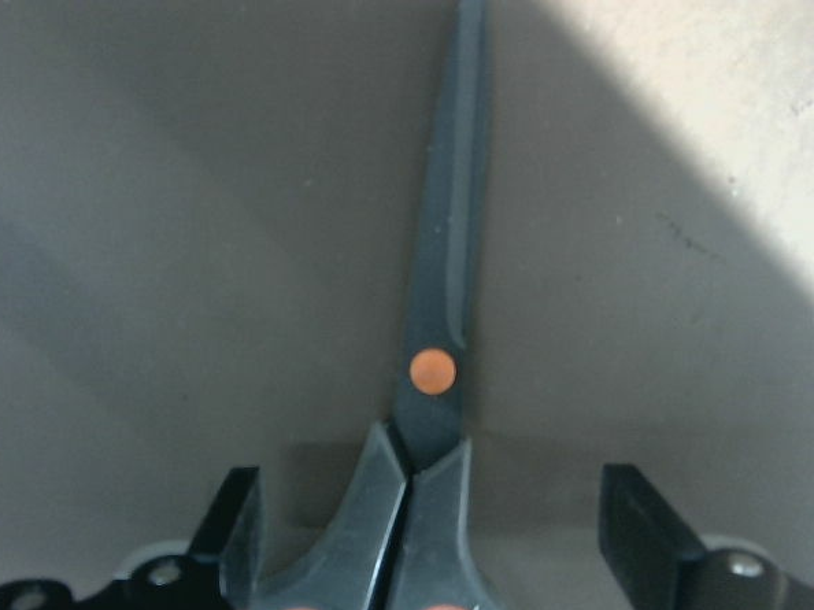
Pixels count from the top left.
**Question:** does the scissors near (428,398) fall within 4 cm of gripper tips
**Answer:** Yes

